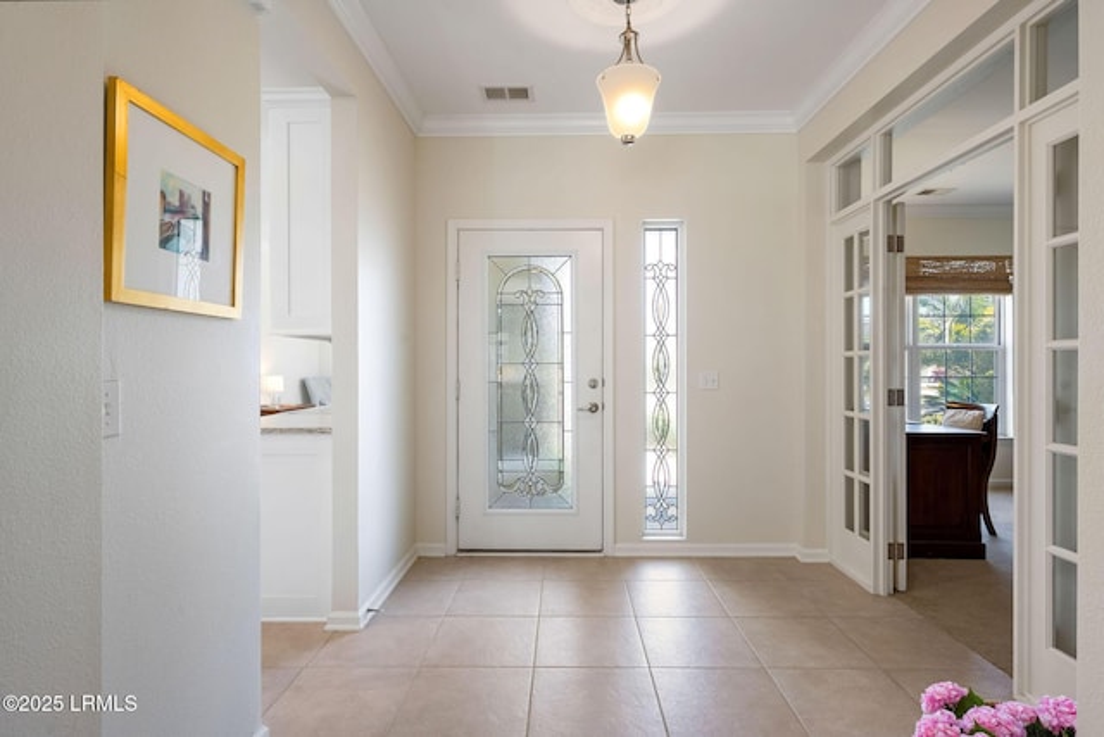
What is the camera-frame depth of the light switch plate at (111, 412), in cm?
127.6
